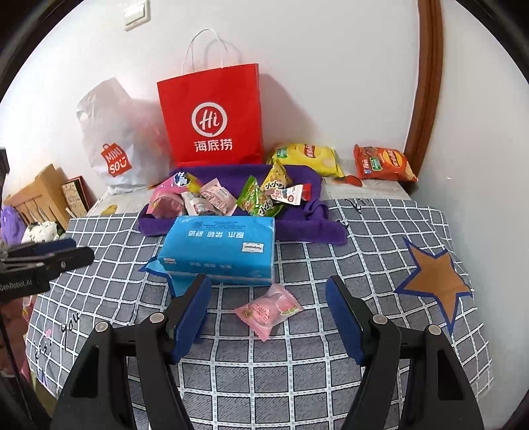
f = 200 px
Does the blue tissue pack measure wider than 20 cm across? Return a boolean.
False
Estimate depth: the red paper bag near (212, 109). No need to be exact.
38 cm
which is deeper the yellow chip bag near (320, 158) or the pink packet near (272, 308)
The yellow chip bag
Looking at this photo, is the purple cloth-lined tray or the blue tissue pack farther from where the picture was taken?
The purple cloth-lined tray
